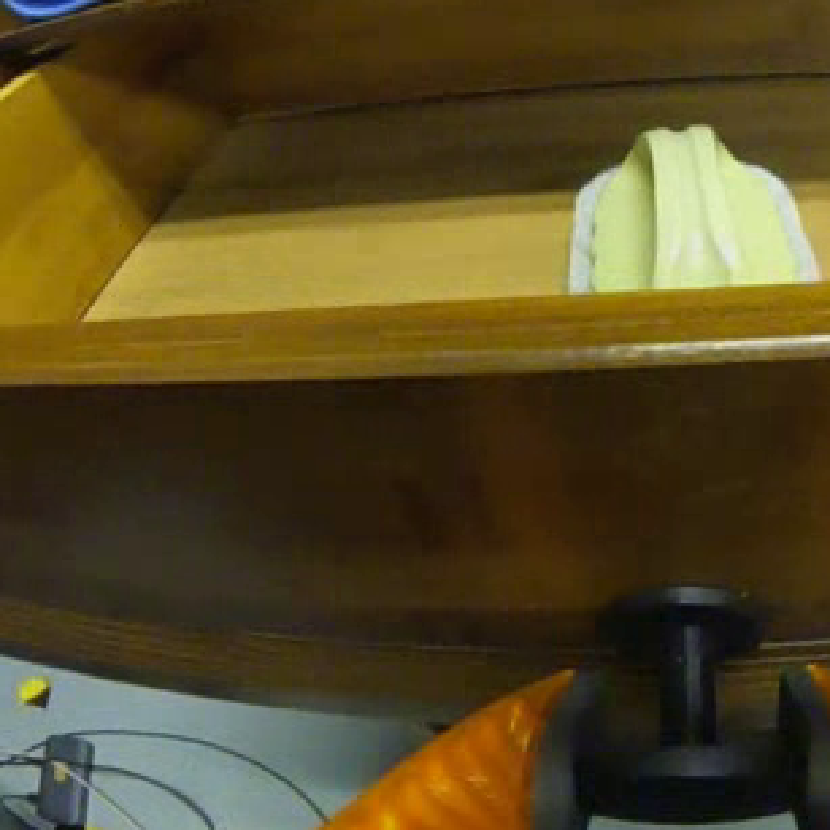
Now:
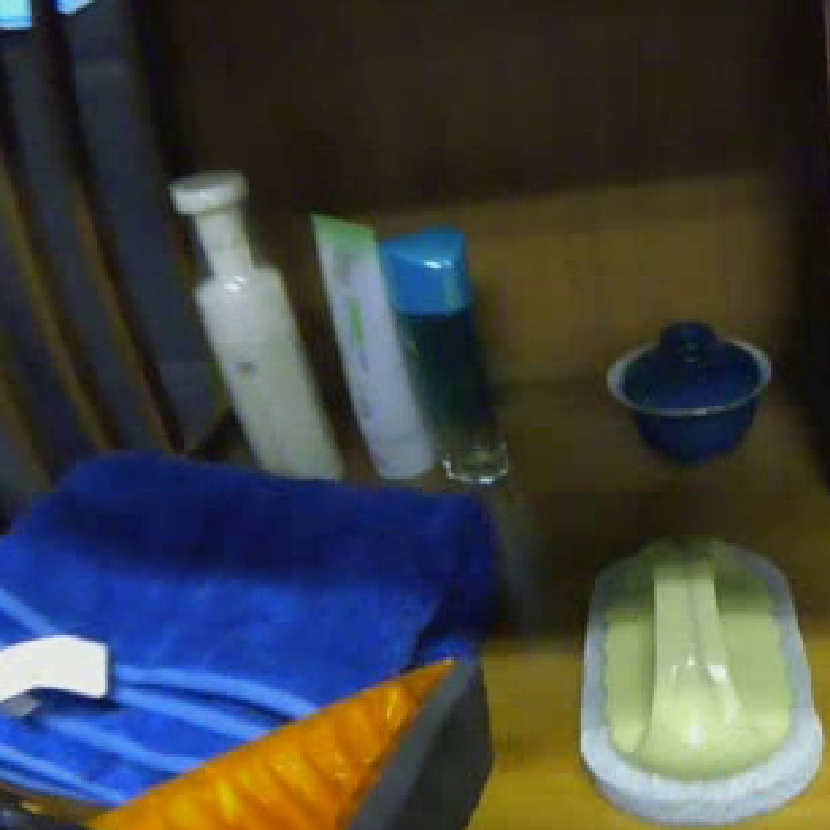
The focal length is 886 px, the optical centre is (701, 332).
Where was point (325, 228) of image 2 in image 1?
out of view
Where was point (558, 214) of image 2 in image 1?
out of view
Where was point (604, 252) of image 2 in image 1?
out of view
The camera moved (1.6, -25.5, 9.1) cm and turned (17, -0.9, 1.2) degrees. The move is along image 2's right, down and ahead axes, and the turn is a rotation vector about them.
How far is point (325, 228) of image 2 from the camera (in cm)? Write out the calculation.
In image 1: out of view, so can't triangulate
Depth by eye ≈ 40.8 cm
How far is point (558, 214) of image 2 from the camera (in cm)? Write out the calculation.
In image 1: out of view, so can't triangulate
Depth by eye ≈ 50.1 cm
